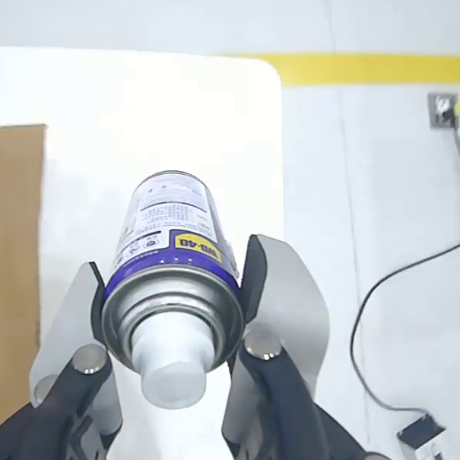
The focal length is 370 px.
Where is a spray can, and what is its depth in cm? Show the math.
Location: (172, 312)
Edge pixels: (104, 299), (236, 280)
Size in pixels = √((236 − 104)² + (299 − 280)²) = 133 px
True size ≈ 3.9 cm
Distance = focal length × true size ÷ size in pixels = 370 × 3.9 ÷ 133 = 10.8 cm
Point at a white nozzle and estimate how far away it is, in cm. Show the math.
Location: (172, 348)
Edge pixels: (167, 311), (179, 407)
Size in pixels = √((179 − 167)² + (407 − 311)²) = 97 px
True size ≈ 2.5 cm
Distance = focal length × true size ÷ size in pixels = 370 × 2.5 ÷ 97 = 9.5 cm
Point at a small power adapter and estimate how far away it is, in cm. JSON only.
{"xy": [426, 448], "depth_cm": 102.3}
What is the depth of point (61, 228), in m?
0.40
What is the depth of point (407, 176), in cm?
113.3
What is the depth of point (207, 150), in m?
0.43
